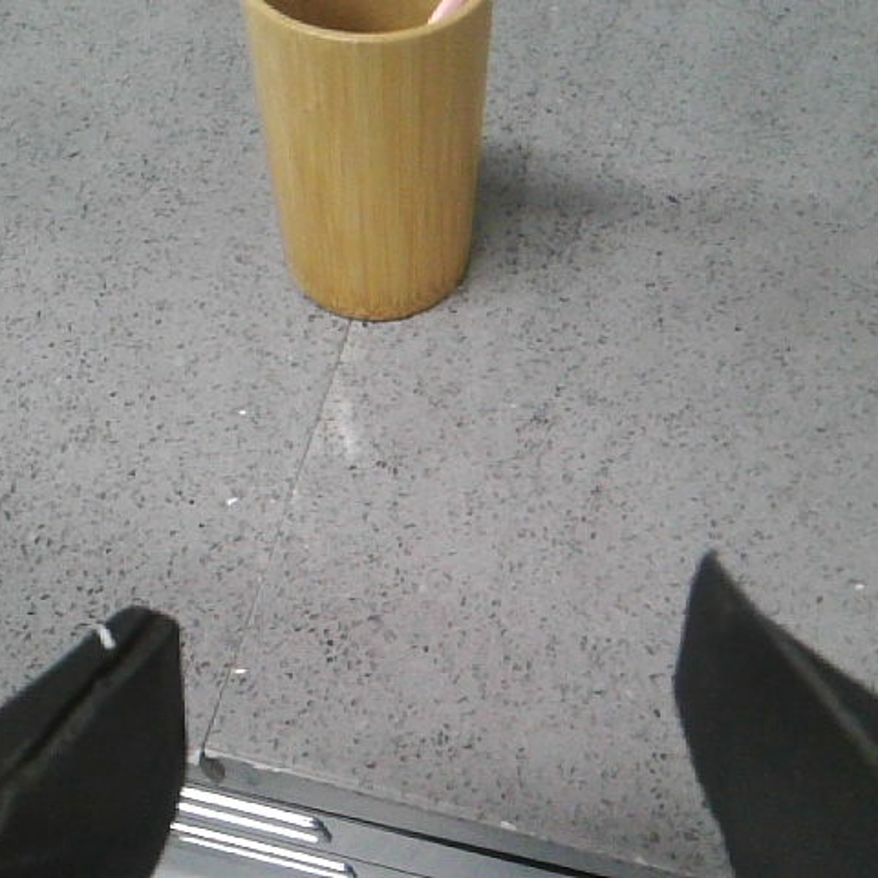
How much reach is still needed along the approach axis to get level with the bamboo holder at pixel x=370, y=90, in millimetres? About 197 millimetres.
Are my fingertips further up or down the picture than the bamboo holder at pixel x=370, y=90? Down.
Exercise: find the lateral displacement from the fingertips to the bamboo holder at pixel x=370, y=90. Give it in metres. Left by 0.016 metres.
